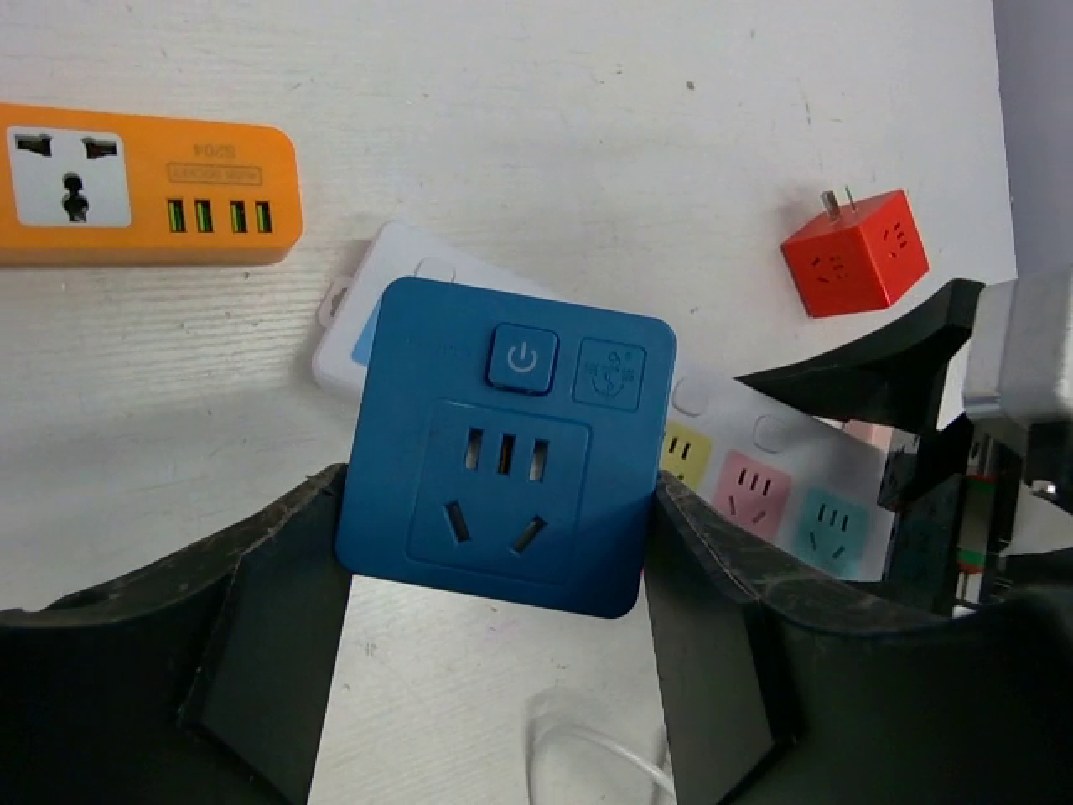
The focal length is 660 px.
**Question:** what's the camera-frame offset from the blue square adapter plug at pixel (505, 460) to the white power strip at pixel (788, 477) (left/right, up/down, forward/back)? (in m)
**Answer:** right by 0.124 m; down by 0.021 m; forward by 0.170 m

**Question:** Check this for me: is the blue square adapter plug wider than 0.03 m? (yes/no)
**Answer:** yes

